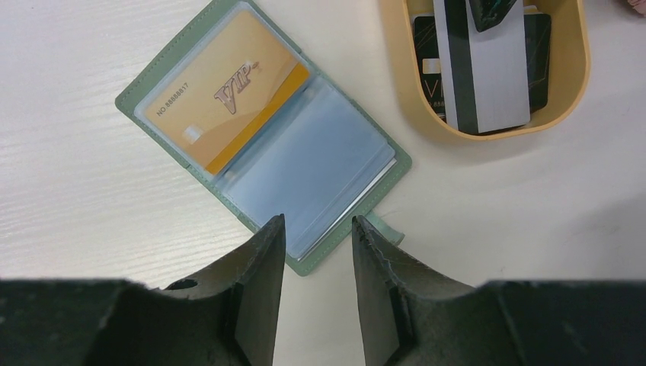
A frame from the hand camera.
**Tell me the distance from the camera to the gold card @ (228, 99).**
19.4 cm

**Judge whether pixel (163, 273) lies more than 10 cm away from the camera. Return a boolean.**
True

**In this photo, does the card holder @ (320, 175) lie less than 8.4 cm from the point the shot was taken from? Return a boolean.**
False

**Does the gap between the lens and pixel (295, 336) exceed 9 cm? Return a boolean.**
True

**What distance is pixel (299, 47) from the camera at?**
20.7 cm

**In this picture, how far from the camera is pixel (279, 162)?**
20.2 cm

